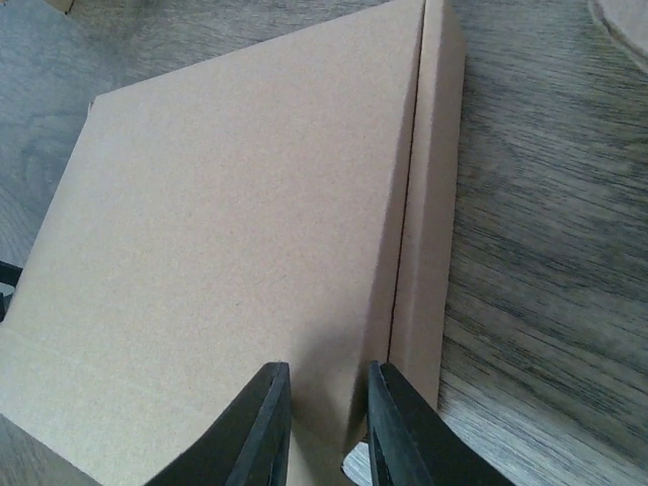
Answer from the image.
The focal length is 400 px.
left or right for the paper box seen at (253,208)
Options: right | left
left
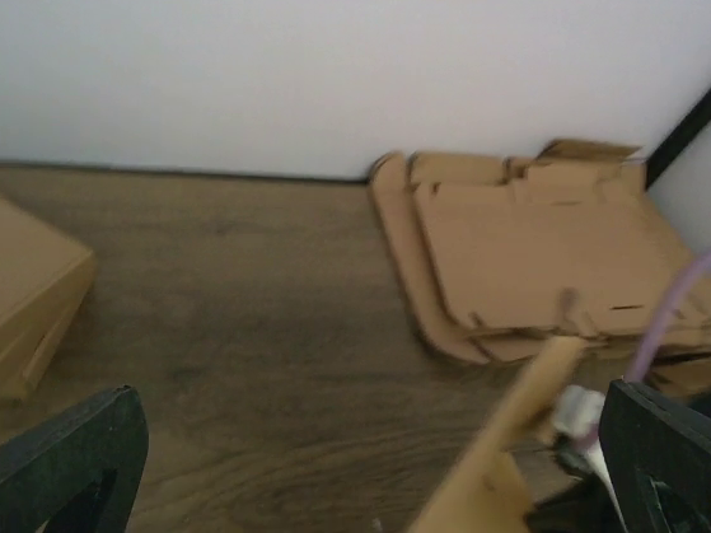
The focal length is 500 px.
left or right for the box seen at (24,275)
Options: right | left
left
